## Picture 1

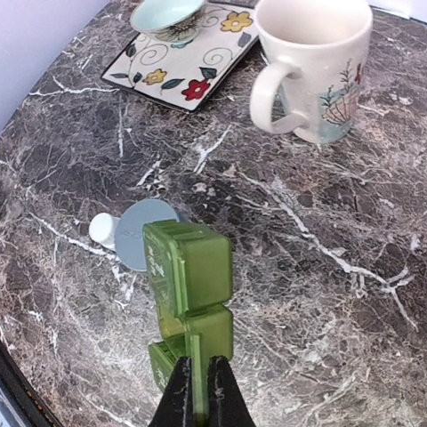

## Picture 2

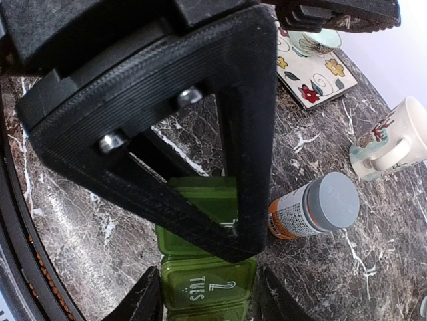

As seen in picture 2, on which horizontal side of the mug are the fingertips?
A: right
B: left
B

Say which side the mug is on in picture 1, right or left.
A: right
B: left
A

